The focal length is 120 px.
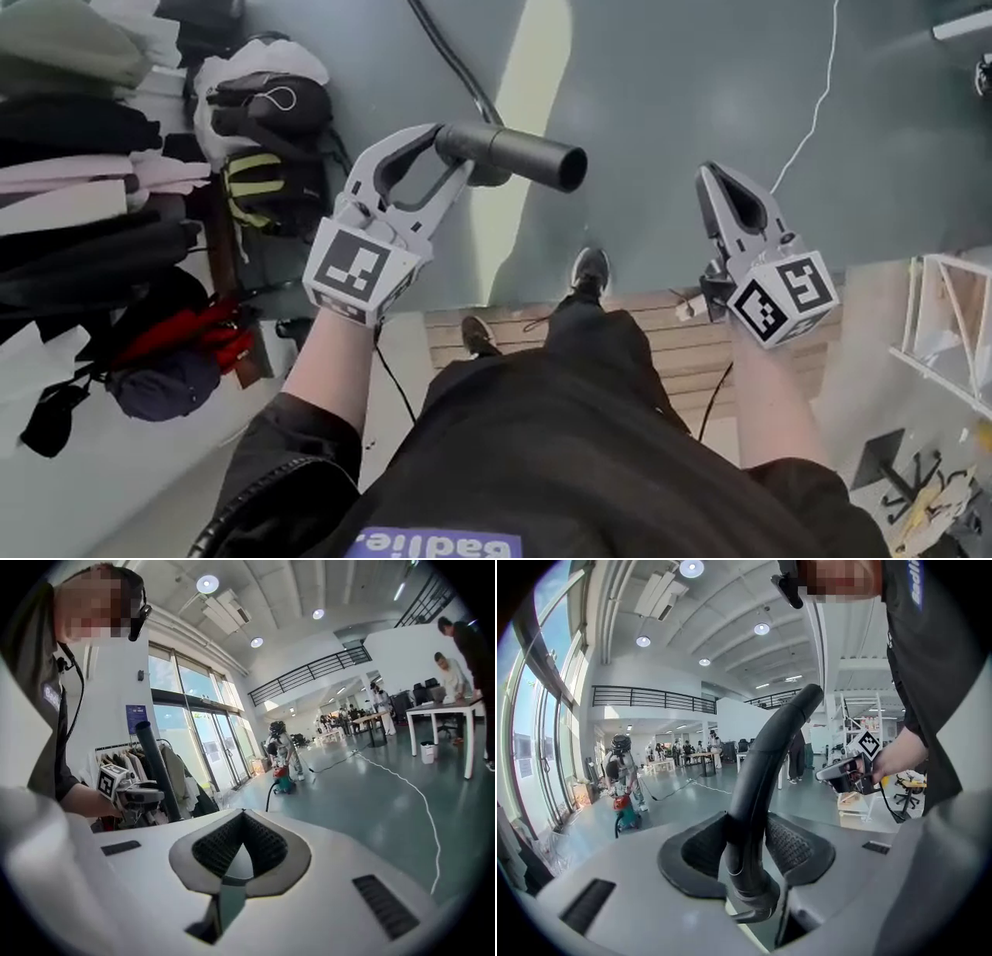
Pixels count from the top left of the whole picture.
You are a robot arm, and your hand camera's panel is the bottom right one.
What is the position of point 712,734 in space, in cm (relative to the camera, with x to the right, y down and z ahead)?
(-123.7, -81.2, 436.5)

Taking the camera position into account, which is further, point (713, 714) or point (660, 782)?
point (713, 714)

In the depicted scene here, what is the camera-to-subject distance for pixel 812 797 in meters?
1.948

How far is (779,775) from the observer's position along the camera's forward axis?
2.413m

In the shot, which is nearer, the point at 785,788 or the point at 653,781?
the point at 785,788

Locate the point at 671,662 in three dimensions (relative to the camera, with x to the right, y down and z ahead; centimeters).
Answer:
(-361.2, -463.8, 428.9)

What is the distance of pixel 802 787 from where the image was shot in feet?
8.002

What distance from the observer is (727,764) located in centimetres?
552.4

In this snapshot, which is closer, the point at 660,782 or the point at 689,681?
the point at 660,782

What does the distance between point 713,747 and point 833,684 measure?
13.859ft

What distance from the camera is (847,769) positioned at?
22.7cm

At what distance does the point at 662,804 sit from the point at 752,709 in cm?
520.2

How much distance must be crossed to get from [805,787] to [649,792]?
3.699 m

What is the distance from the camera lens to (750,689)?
380.07 inches

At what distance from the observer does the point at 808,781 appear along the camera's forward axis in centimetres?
275.7

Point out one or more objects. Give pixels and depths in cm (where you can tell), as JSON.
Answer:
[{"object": "vacuum cleaner", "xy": [625, 813]}, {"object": "tube", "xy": [768, 762], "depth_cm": 11.4}]

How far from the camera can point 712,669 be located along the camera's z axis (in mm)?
6268

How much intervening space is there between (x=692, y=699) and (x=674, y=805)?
18.290 ft
